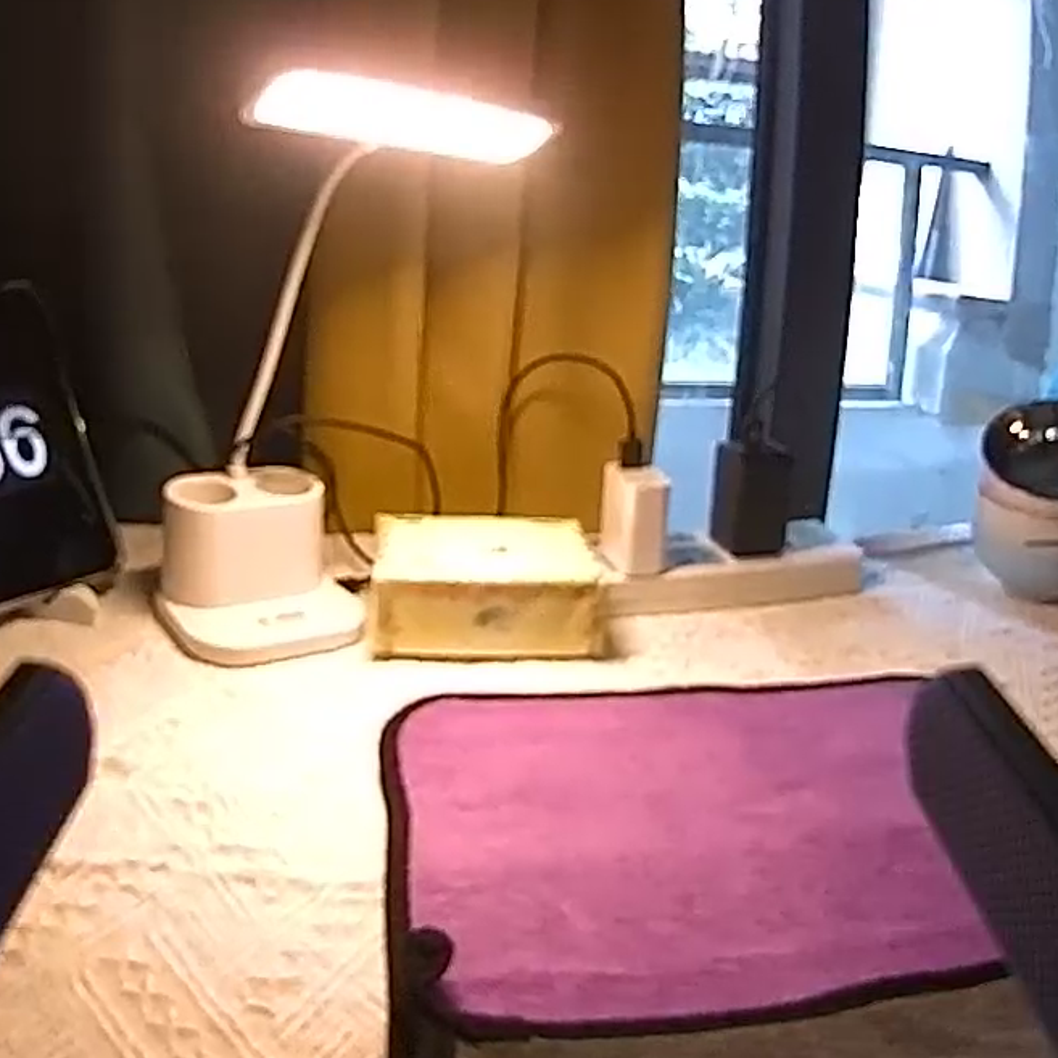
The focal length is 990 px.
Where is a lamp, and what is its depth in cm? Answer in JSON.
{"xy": [242, 582], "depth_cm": 51.7}
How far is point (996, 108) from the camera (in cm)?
222.7
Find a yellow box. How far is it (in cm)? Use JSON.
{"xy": [458, 582], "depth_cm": 49.3}
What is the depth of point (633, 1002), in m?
0.266
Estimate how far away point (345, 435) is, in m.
0.617
